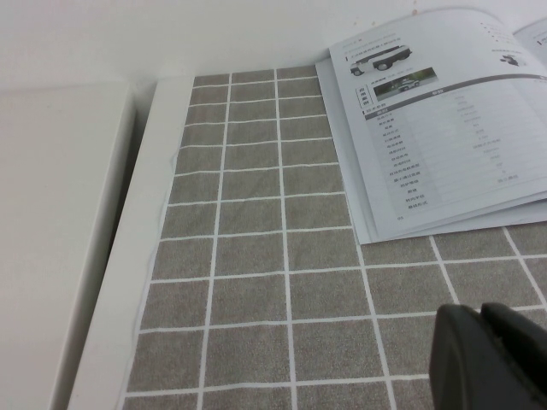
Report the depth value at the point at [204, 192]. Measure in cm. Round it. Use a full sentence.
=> In camera coordinates, the point at [204, 192] has a depth of 42 cm.
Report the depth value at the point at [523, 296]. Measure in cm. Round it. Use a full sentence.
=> In camera coordinates, the point at [523, 296] has a depth of 31 cm.
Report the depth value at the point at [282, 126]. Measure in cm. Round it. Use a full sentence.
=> In camera coordinates, the point at [282, 126] has a depth of 49 cm.
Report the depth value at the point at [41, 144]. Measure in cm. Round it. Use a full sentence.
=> In camera coordinates, the point at [41, 144] has a depth of 50 cm.
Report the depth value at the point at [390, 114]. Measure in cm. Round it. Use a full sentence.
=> In camera coordinates, the point at [390, 114] has a depth of 46 cm.
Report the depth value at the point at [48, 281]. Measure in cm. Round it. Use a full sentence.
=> In camera coordinates, the point at [48, 281] has a depth of 36 cm.
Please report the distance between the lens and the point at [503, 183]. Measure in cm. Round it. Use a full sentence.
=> The distance from the camera to the point at [503, 183] comes out to 36 cm.
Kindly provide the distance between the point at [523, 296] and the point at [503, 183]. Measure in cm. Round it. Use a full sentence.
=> Measured point to point, the point at [523, 296] and the point at [503, 183] are 9 cm apart.
